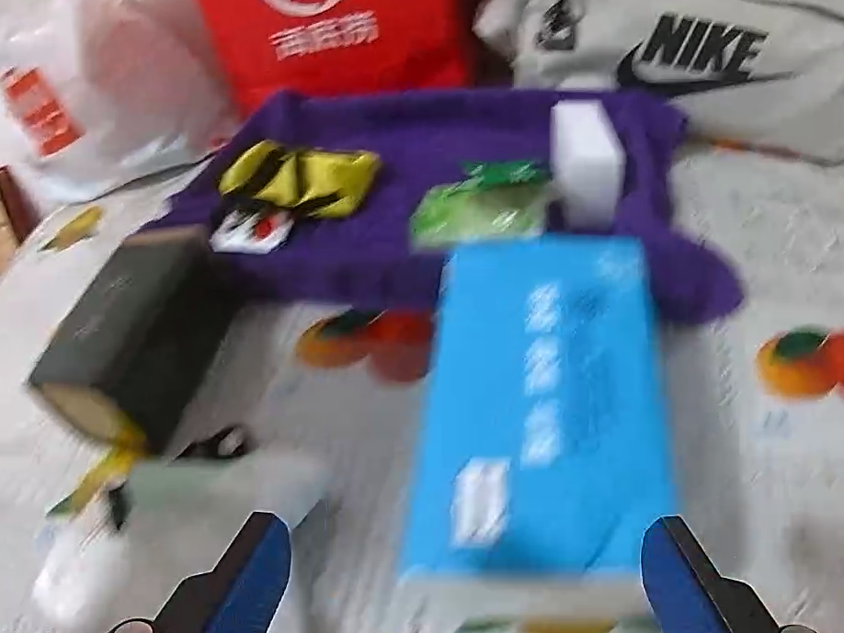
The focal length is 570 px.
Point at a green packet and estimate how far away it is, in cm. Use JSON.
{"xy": [498, 198], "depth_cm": 30.8}
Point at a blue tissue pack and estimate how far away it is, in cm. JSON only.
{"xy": [544, 472], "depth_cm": 17.6}
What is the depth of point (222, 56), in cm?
43.6
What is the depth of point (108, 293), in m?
0.271
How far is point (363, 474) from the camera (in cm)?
25.4
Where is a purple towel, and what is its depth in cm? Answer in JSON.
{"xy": [355, 261], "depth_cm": 29.5}
